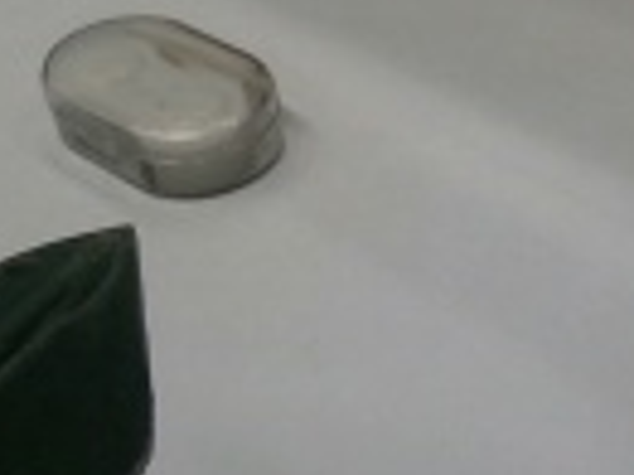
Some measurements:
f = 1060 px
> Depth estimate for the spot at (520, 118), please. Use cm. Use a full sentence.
The depth of the spot at (520, 118) is 27 centimeters.
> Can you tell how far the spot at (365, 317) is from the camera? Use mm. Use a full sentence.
The spot at (365, 317) sits 222 millimeters from the camera.
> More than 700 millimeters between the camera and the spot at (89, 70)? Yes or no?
No.
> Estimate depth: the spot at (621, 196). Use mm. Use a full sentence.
Looking through the camera, the spot at (621, 196) is about 242 millimeters away.
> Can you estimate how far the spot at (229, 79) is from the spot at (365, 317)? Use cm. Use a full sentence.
The real-world distance between the spot at (365, 317) and the spot at (229, 79) is approximately 7 centimeters.
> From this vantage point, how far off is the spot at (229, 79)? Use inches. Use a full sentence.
Measured from the camera, the spot at (229, 79) is 10 inches away.
